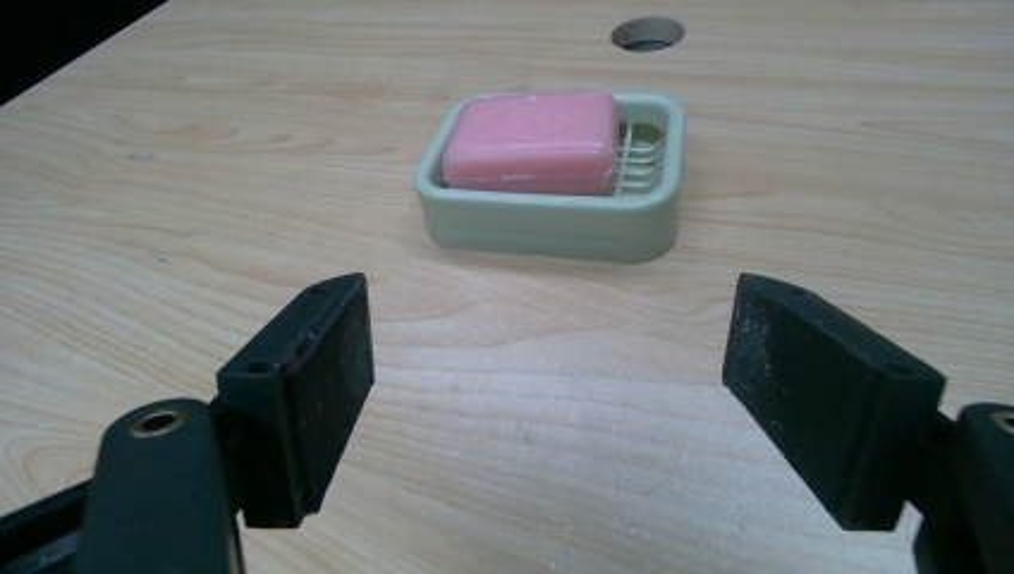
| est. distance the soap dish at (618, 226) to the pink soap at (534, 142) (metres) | 0.052 |
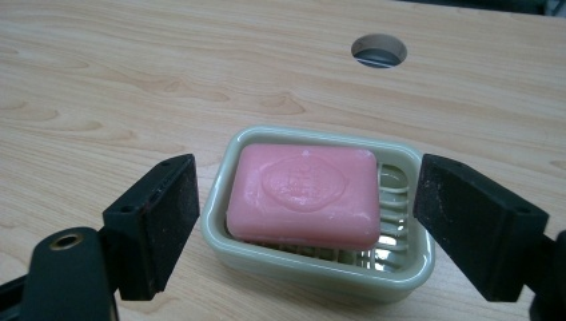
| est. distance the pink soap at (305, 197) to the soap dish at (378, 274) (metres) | 0.050 |
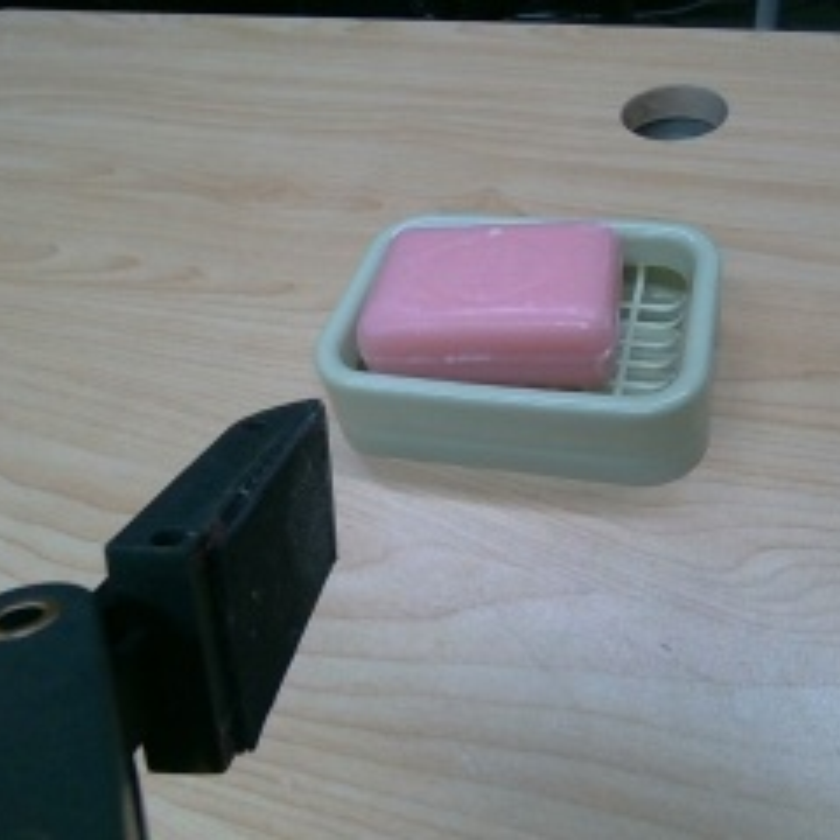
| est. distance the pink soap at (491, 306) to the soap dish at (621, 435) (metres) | 0.053 |
